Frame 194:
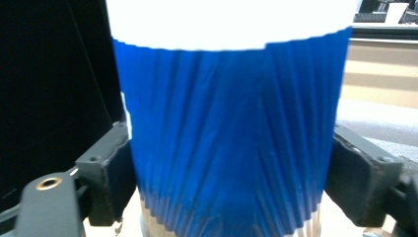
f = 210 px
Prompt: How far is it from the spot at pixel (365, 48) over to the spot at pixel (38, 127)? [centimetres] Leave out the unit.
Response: 154.5

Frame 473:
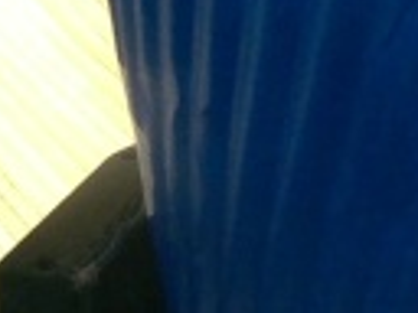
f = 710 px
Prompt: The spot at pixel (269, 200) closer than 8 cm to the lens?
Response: yes

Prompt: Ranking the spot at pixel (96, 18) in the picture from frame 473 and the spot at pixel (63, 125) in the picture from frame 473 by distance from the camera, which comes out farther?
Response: spot at pixel (96, 18) in the picture from frame 473

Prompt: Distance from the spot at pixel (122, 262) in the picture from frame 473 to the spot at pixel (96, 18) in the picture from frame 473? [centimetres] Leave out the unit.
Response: 15.9

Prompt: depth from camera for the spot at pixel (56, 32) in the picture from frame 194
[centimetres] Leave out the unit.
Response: 84.7

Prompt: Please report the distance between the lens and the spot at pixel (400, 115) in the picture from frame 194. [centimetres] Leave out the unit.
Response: 121.1

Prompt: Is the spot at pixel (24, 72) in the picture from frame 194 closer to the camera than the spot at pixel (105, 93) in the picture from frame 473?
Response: no

